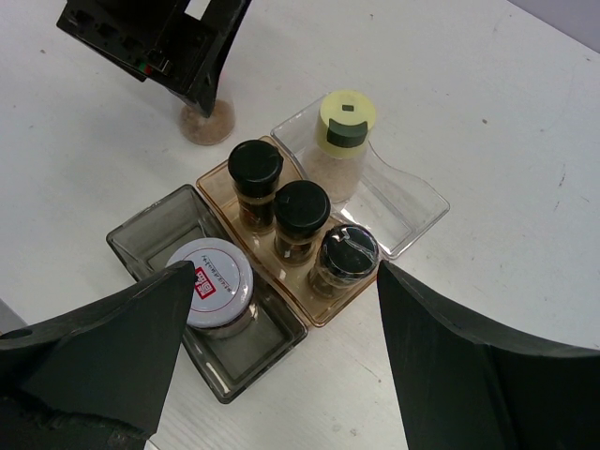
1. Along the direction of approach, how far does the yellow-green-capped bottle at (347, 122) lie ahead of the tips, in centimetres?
About 16.9 centimetres
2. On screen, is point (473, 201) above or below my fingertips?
Above
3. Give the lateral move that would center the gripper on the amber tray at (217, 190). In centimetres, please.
Left by 7.1 centimetres
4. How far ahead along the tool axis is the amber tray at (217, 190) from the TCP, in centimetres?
About 16.3 centimetres
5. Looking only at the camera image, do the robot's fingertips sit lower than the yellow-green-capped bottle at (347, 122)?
Yes
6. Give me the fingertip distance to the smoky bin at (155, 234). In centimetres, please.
About 22.2 centimetres
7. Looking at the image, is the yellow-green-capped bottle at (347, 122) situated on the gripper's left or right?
Right
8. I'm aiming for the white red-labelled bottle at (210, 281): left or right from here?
Left
